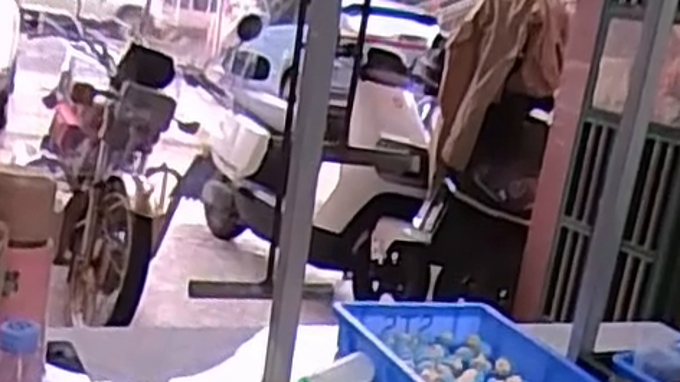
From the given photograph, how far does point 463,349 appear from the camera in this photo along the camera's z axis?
1.212 metres

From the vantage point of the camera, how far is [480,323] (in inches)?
50.21

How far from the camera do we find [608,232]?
106.30 inches

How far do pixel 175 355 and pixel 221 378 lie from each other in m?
0.065

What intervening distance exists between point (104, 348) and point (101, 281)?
5.338ft

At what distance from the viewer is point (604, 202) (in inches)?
107.84

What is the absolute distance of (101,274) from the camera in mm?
2713

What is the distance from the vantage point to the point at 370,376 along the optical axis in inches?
44.06

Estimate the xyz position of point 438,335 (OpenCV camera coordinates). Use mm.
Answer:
(133, 194, 1264)

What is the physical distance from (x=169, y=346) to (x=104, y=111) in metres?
1.764

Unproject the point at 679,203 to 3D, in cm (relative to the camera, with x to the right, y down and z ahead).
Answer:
(93.1, 3.8, 261.7)

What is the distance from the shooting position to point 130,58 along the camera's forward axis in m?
2.709

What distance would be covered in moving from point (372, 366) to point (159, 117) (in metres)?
1.638

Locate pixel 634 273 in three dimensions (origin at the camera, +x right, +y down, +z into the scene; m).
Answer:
(0.813, 0.229, 2.613)

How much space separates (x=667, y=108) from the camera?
2.592 meters

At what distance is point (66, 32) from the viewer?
9.331ft
